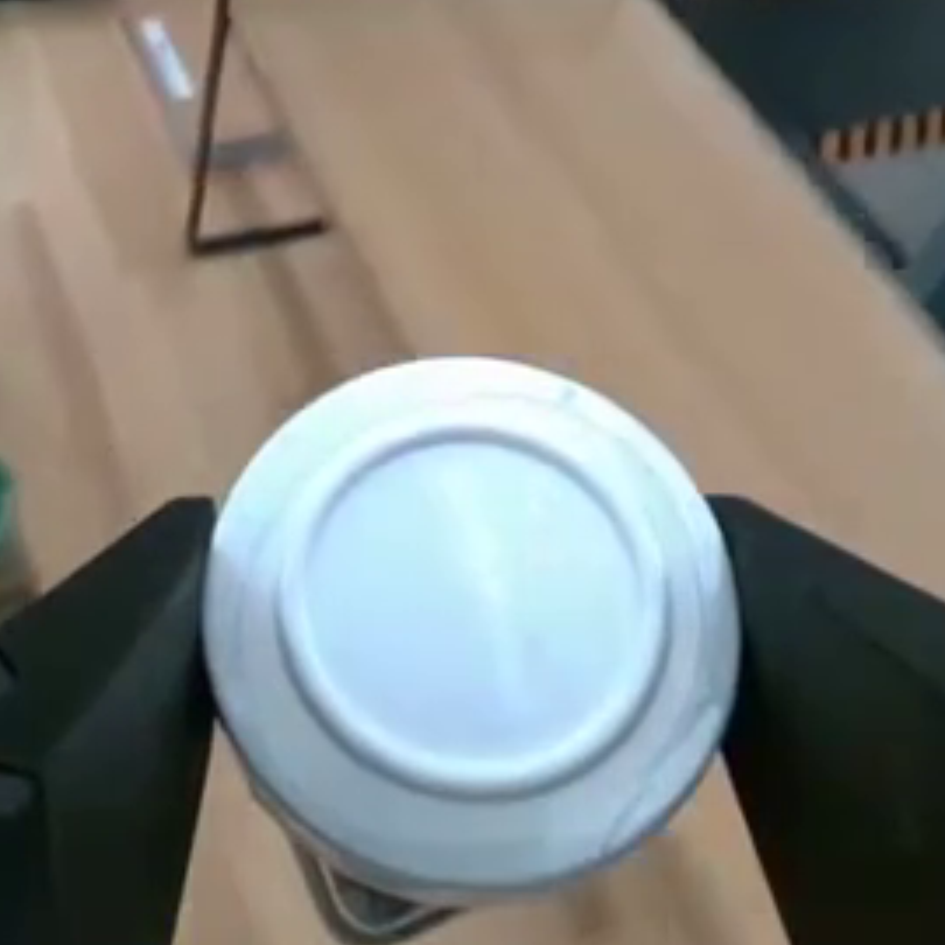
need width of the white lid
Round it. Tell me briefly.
Maybe 0.04 m.
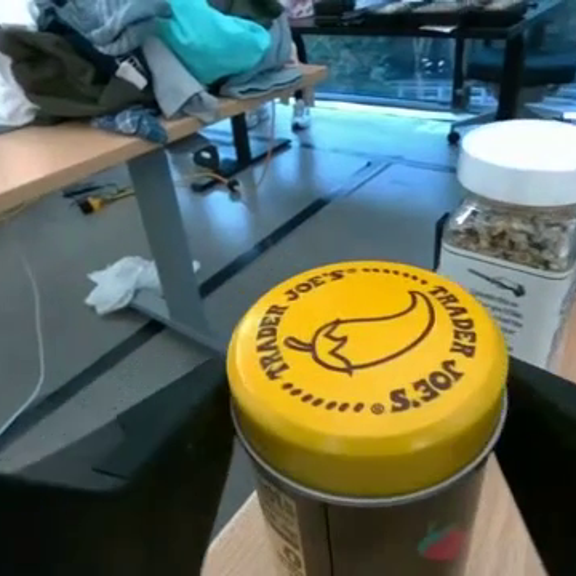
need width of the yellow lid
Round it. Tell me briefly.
Maybe 0.04 m.
